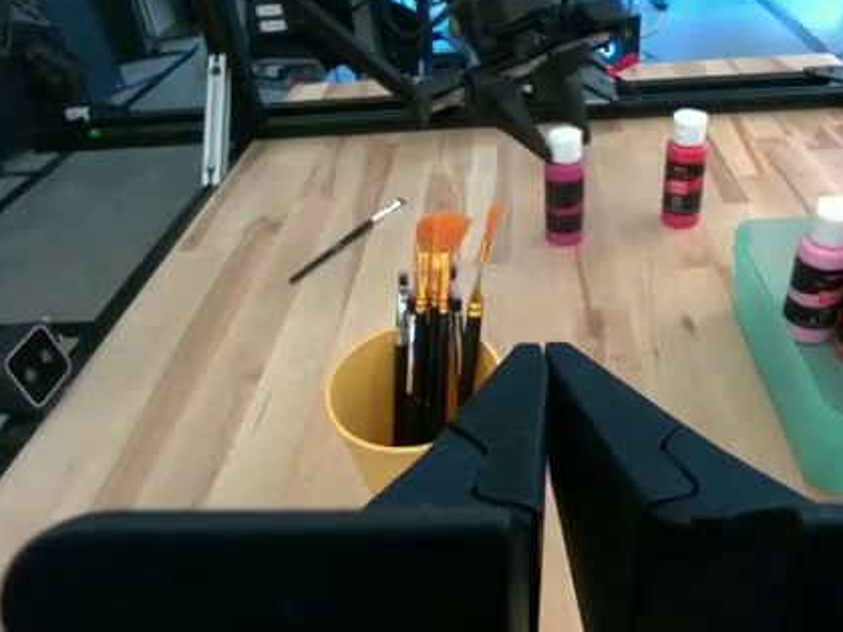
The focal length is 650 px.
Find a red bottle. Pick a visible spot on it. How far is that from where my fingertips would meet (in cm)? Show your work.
Where the fingertips would meet: at (556, 373), depth ≈ 10.9 cm
Red bottle: at (687, 147), depth ≈ 53.1 cm
Forward = object depth - fingertip depth = 53.1 - 10.9 = 42.2 cm
Right of the fingertips ≈ 14.7 cm
Down from the fingertips ≈ -11.2 cm
Straight-line distance = √(forward² + right² + down²) = √(42.2² + 14.7² + (-11.2)²) = 46.1 cm
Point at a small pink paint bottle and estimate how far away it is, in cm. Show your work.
Pixel: (566, 170)
Opposite edges: (565, 125), (565, 244)
Span in pixels = 244 - 125 = 119 px
True span ≈ 10.0 cm
Depth = focal length · true span / span in pixels = 650 · 10.0 / 119 = 54.6 cm
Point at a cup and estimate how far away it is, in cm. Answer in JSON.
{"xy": [361, 383], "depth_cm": 32.2}
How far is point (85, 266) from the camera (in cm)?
211.0
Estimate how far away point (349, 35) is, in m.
0.73
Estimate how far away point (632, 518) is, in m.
0.07
